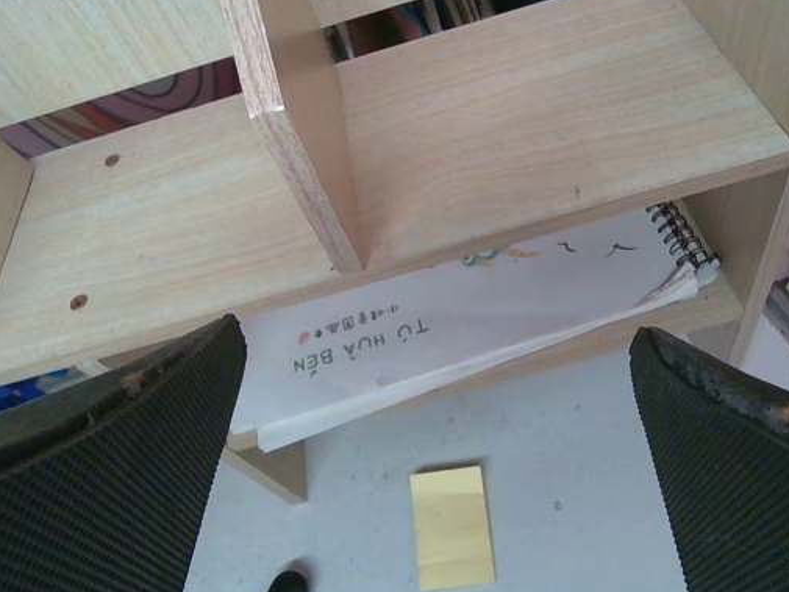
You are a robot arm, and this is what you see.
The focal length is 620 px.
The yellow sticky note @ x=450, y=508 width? 5.0 cm
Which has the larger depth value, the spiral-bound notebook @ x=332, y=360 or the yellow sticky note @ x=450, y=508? The yellow sticky note
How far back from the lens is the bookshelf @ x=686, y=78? 27.6 cm
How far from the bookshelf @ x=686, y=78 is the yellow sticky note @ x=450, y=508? 31.9 cm
